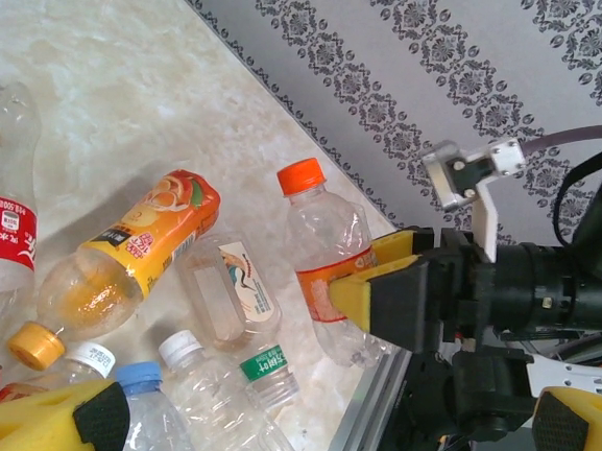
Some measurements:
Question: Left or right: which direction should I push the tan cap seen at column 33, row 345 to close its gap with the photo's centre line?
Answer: right

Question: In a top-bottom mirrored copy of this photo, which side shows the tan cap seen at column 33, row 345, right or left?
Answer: left

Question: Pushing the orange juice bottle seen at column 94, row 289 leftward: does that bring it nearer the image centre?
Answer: no

